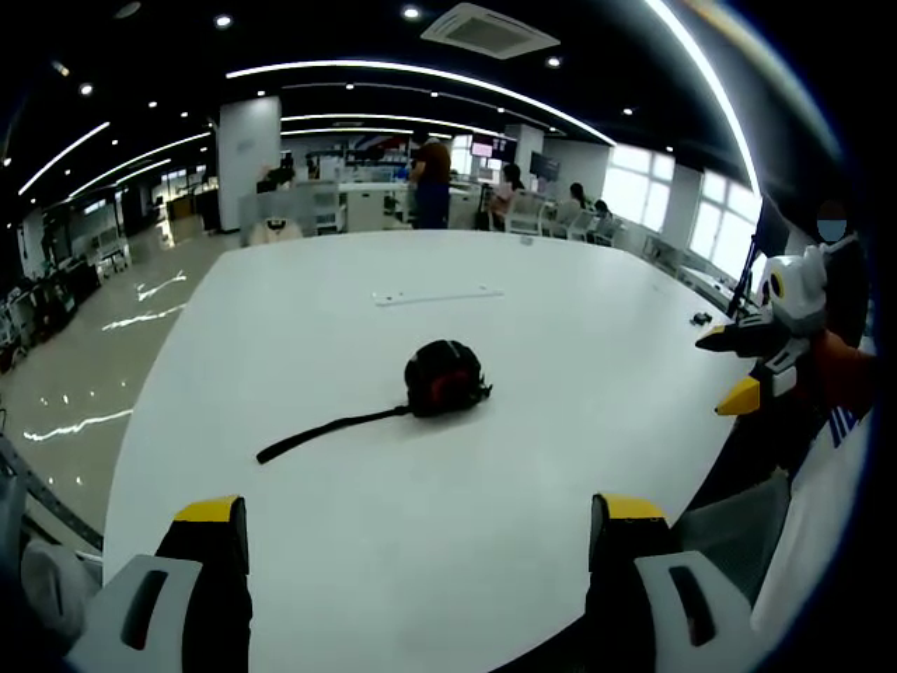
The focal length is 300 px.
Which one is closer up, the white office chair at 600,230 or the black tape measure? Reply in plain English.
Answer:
The black tape measure is in front.
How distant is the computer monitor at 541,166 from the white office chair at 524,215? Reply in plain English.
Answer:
They're about 1.373 m apart.
